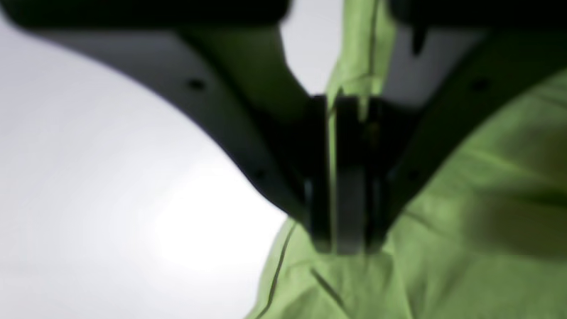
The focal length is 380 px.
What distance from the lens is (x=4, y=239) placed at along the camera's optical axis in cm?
31.7

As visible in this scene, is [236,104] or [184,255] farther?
[184,255]

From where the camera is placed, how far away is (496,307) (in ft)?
0.424

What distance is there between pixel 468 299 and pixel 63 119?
0.290 meters

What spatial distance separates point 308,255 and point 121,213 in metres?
0.137

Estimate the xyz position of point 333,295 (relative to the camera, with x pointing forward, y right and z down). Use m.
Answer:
(0.165, 0.022, 0.061)

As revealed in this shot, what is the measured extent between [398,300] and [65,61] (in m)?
0.291

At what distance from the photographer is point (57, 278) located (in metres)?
0.275

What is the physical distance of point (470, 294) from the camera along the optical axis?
13.5 centimetres

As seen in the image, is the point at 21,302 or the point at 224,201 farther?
the point at 21,302

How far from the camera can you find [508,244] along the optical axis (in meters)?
0.131

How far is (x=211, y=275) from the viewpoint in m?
0.206

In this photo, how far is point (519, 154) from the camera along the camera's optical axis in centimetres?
13.5

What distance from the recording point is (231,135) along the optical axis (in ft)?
0.240

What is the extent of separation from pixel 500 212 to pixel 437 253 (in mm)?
29

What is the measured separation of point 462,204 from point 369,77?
0.068 m

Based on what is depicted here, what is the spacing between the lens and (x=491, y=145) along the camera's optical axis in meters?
0.141

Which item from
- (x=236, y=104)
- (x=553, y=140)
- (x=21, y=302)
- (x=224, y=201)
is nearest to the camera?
(x=236, y=104)

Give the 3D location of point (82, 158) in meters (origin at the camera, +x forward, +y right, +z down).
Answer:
(0.282, -0.134, 0.000)

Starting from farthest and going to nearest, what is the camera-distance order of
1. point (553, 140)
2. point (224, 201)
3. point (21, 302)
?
point (21, 302)
point (224, 201)
point (553, 140)

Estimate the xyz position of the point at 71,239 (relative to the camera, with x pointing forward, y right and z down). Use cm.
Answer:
(27.4, -13.9, 5.4)

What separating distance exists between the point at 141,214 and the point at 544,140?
0.217m
